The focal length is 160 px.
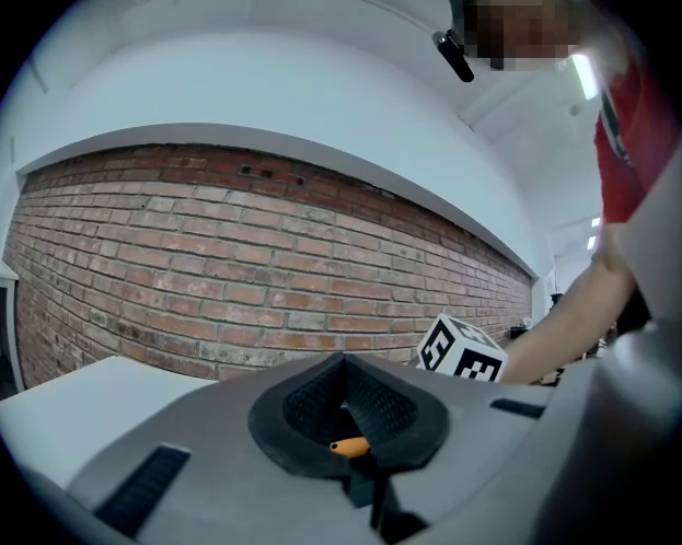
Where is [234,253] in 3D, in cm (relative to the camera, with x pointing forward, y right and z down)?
(43.7, -31.3, -5.7)

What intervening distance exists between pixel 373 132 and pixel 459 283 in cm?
83.7

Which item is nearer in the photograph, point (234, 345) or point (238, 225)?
point (234, 345)

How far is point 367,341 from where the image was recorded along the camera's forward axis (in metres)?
0.548

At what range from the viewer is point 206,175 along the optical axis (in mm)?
420

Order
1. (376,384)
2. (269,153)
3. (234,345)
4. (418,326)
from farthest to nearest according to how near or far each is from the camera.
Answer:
(418,326) > (269,153) > (234,345) > (376,384)

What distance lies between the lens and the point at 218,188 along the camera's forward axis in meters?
0.435

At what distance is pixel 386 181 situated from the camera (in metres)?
0.568

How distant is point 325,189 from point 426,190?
401mm

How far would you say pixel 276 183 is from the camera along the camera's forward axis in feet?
1.663

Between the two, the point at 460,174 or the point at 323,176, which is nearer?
the point at 323,176

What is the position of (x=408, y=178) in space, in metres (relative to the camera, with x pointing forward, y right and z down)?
(0.548, 0.255, -0.353)

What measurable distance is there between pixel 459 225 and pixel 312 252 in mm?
906

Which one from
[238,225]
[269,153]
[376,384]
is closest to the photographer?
[376,384]

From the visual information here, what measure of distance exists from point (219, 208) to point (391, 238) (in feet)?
2.055

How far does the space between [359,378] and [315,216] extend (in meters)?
0.529

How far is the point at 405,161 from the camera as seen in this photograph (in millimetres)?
562

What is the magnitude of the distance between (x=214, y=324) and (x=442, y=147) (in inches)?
52.60

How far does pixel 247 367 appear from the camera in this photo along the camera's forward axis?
0.407m

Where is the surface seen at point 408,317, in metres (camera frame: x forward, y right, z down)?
(0.627, 0.274, 0.184)

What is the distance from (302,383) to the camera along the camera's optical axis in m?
0.072

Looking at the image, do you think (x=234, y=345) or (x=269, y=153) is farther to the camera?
(x=269, y=153)

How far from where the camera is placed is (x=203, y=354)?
1.199ft
